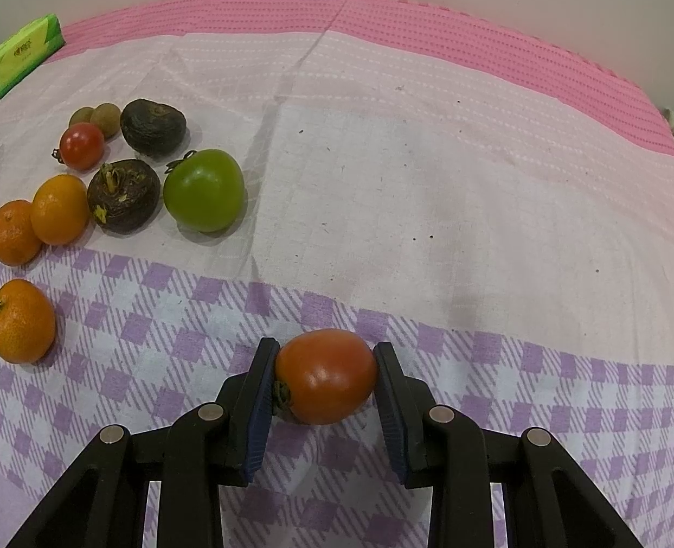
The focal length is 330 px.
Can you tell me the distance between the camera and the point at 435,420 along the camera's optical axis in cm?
7.7

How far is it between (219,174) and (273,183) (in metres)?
0.04

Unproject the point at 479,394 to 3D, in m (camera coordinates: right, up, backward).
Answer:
(0.059, -0.050, -0.123)

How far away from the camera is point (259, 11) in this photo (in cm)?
27.3

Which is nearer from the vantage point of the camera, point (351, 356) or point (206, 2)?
point (351, 356)

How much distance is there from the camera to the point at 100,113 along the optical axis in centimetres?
16.1

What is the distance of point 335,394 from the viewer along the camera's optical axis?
9.8 centimetres

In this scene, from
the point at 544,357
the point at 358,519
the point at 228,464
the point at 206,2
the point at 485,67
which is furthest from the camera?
the point at 206,2

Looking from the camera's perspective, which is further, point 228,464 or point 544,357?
point 544,357

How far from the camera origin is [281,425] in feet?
0.37

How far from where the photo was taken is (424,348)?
0.13m

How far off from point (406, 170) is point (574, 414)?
0.15 m

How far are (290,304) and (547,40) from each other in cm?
46.7

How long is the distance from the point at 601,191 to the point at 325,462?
0.818ft

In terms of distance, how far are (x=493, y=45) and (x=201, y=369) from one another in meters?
0.39

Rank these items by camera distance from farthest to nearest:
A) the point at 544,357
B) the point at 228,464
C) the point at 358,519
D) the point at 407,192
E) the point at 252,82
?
the point at 252,82
the point at 407,192
the point at 544,357
the point at 358,519
the point at 228,464

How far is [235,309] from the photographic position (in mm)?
132

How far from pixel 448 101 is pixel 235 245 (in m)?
0.18

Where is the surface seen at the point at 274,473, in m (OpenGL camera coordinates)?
(-0.022, -0.073, -0.105)

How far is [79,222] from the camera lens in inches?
5.27

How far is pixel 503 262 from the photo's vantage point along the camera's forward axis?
0.15 meters

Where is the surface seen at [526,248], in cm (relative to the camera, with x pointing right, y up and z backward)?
(10.0, 1.3, -15.5)
